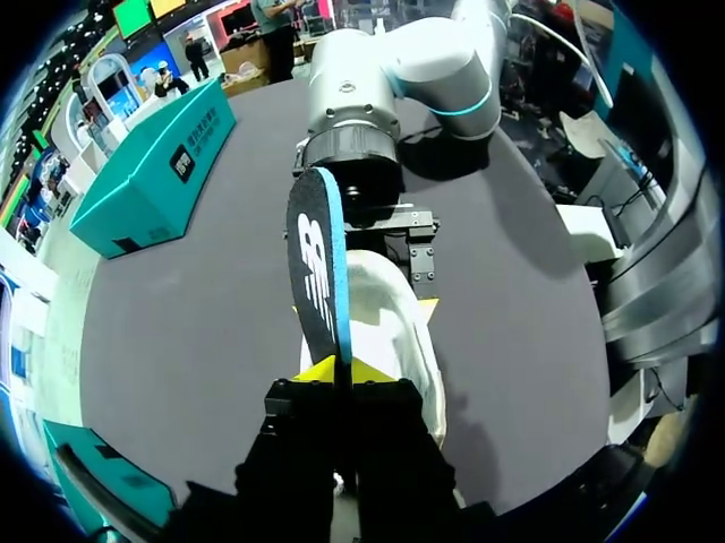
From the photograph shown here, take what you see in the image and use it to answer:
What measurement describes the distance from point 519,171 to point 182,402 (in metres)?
0.612

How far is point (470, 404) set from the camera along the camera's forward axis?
19.0 centimetres

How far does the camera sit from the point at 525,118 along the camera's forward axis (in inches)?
66.19

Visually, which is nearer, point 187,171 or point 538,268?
point 538,268

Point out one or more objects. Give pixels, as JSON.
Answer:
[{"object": "shoe", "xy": [397, 329]}, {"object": "insole", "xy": [318, 266]}]

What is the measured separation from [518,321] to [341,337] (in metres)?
0.222

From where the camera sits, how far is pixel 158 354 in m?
0.235

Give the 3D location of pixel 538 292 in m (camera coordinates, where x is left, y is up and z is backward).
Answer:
(-0.226, -0.027, -0.229)

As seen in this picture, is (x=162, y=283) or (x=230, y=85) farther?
(x=230, y=85)

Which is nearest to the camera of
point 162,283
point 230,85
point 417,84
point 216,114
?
point 417,84

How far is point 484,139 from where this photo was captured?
0.358 m

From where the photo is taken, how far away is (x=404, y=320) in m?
0.156

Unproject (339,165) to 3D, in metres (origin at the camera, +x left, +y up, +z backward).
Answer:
(0.009, 0.062, -0.133)

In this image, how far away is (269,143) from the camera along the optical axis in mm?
402

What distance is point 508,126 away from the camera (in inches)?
62.54

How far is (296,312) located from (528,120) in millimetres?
2892

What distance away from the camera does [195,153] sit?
0.332 metres

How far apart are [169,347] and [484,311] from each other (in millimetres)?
393
